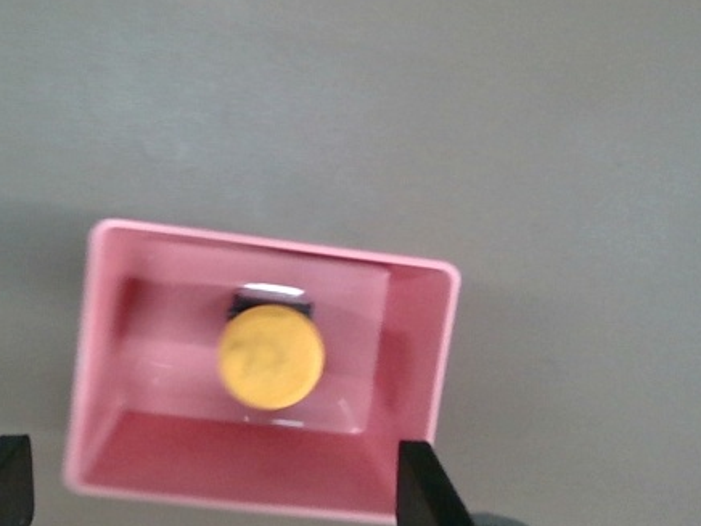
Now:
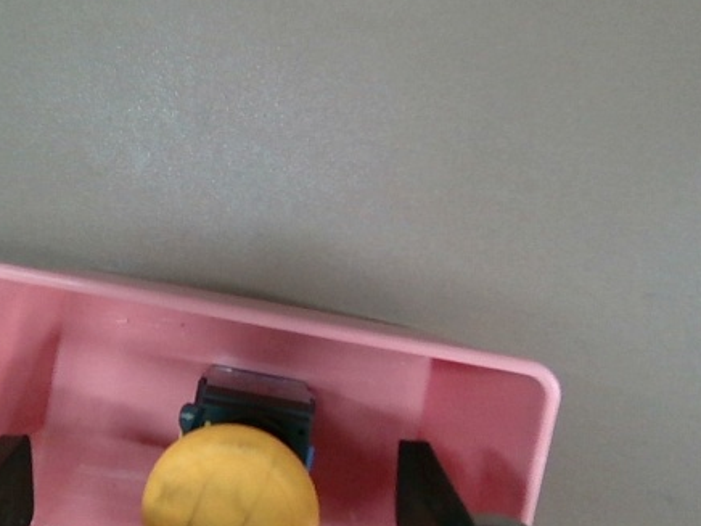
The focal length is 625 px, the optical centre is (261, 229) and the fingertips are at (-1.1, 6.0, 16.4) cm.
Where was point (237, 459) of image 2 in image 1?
[274, 323]
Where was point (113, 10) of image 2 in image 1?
[156, 44]
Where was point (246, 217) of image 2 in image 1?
[258, 185]
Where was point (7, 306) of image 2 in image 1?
[117, 248]
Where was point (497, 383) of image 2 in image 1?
[425, 279]
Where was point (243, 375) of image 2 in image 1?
[262, 292]
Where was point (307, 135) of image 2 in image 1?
[297, 127]
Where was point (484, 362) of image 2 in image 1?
[414, 263]
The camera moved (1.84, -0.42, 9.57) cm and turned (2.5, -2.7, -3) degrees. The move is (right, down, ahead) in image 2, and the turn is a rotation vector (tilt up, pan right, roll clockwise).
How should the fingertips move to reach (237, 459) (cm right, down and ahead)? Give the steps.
Same point in image 1: (274, 323)
Lens distortion: small
Corrected for the turn = (274, 323) rotated by (-2.5, 2.7, 3) degrees = (298, 353)
Shift in y = 353 − 459 = -106 px
Pixels from centre = 353 − 229 = 124 px
Depth = (focal length × move down − pixels from centre × move ahead) / shift = (625 × (-0.42) − 124 × 9.57) / (-106) = (-262.5 − 1186.68) / (-106) = -1449.18 / (-106) = 13.7 cm
Right of the camera = (x − centre x) × depth / focal length = (237 − 261) × 13.7 / 625 = -0.5 cm
Down from the camera = (y − centre y) × depth / focal length = (459 − 229) × 13.7 / 625 = 5.0 cm
Offset = (right, down, depth) − fingertips = (-0.5, 5.0, 13.7) − (-1.1, 6.0, 16.4) = (0.6, -1.0, -2.7) cm
Between the fingers? maybe
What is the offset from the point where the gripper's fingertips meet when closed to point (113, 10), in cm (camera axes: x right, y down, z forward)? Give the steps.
Same point in image 1: (156, 44)
Lens distortion: small
Corrected for the turn = (156, 44) rotated by (-2.5, 2.7, 3) degrees = (196, 70)
Shift in x = 196 − 113 = 83 px
Pixels from centre = 196 − 261 = -65 px
Depth = (focal length × move right − pixels from centre × move ahead) / shift = (625 × 1.84 − (-65) × 9.57) / 83 = (1150 − (-622.05)) / 83 = 1772.05 / 83 = 21.3 cm
Right of the camera = (x − centre x) × depth / focal length = (113 − 261) × 21.3 / 625 = -5.0 cm
Down from the camera = (y − centre y) × depth / focal length = (10 − 229) × 21.3 / 625 = -7.5 cm
Offset = (right, down, depth) − fingertips = (-5.0, -7.5, 21.3) − (-1.1, 6.0, 16.4) = (-3.9, -13.5, 4.9) cm
Between the fingers? no
